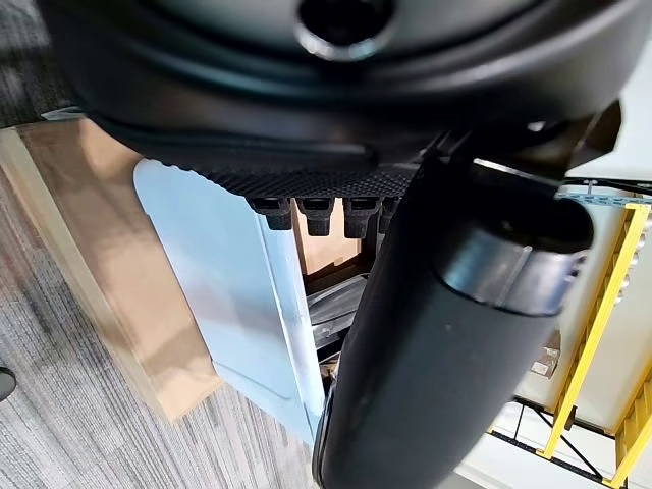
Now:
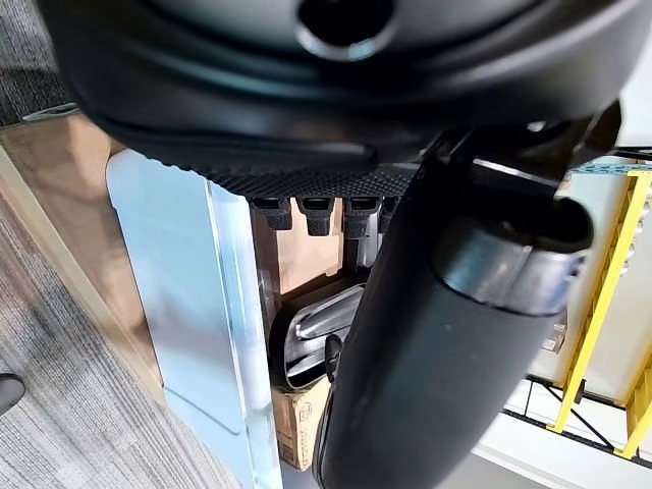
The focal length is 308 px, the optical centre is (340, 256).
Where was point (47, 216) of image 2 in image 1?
[57, 212]
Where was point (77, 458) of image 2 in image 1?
[62, 459]
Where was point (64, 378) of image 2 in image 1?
[56, 375]
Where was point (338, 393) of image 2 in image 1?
on the gripper
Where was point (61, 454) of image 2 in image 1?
[46, 453]
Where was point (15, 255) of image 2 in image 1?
[20, 248]
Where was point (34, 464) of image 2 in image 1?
[17, 461]
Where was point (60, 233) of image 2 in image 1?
[69, 230]
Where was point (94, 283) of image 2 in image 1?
[97, 282]
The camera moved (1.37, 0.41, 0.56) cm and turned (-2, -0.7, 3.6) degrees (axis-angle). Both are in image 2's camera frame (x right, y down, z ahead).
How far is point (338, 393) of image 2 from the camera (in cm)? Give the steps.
Match in image 1: it moves with the camera, so can't triangulate
Depth by eye ≈ 8.4 cm
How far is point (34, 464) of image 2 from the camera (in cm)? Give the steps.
Match in image 1: (17, 461)
Lens distortion: too large to triangulate
Depth by eye ≈ 53.1 cm
